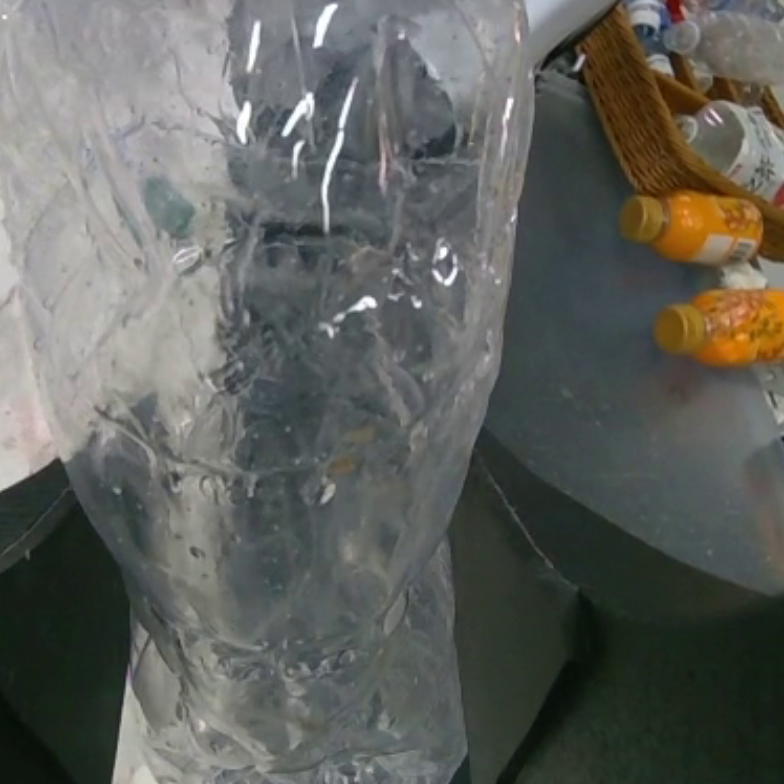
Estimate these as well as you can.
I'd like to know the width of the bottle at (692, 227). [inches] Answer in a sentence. To grasp the bottle at (692, 227), the gripper must open about 2.4 inches.
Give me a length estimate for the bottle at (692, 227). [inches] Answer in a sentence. The length of the bottle at (692, 227) is about 5.1 inches.
